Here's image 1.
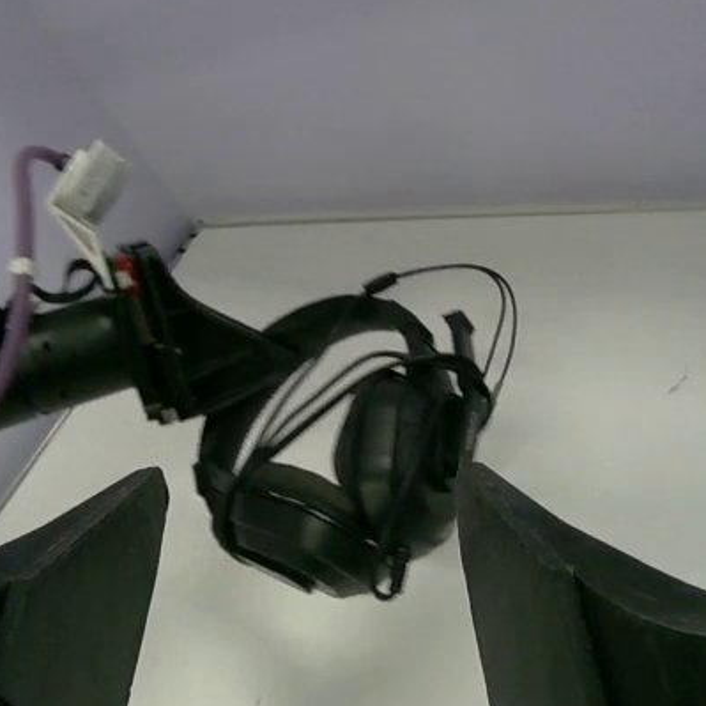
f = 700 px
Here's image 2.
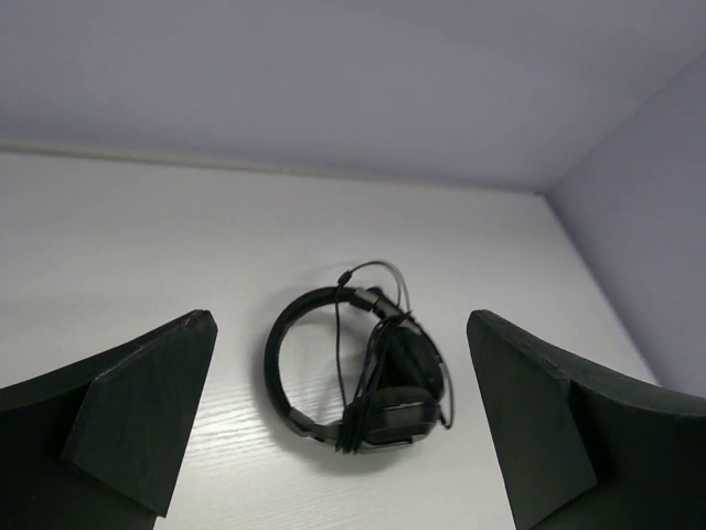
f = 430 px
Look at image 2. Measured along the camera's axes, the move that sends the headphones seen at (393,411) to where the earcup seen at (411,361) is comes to 2.1 centimeters to the right, 3.5 centimeters up and 4.2 centimeters forward.
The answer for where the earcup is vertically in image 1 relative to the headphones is up.
